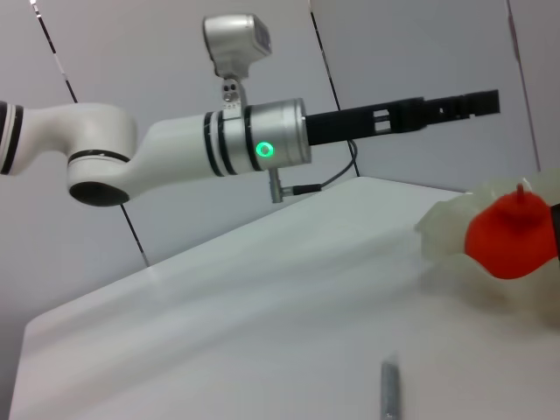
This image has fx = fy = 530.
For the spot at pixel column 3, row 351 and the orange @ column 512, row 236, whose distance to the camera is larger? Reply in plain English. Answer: Of the spot at pixel column 3, row 351 and the orange @ column 512, row 236, the one with the larger depth is the spot at pixel column 3, row 351.
